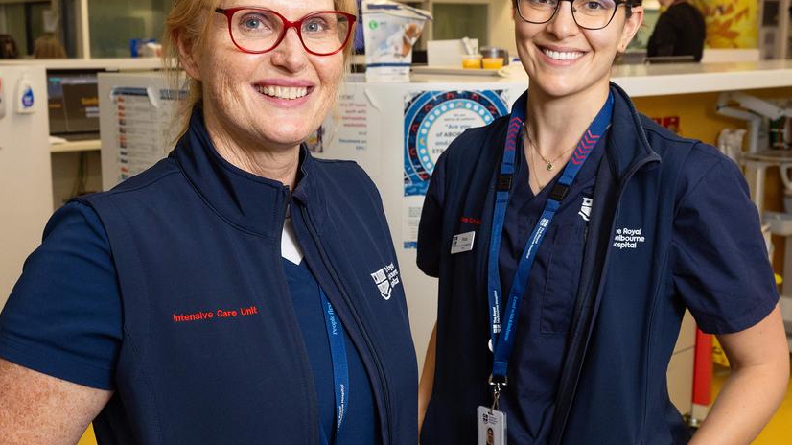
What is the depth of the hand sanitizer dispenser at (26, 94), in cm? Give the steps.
Edge pixels: (25, 78), (25, 113)
Real size ≈ 19.0 cm
Apparent size = 113 − 78 = 35 px
Focal length ≈ 950 px
Depth = focal length × real size ÷ apparent size = 950 × 19.0 ÷ 35 = 515.7 cm
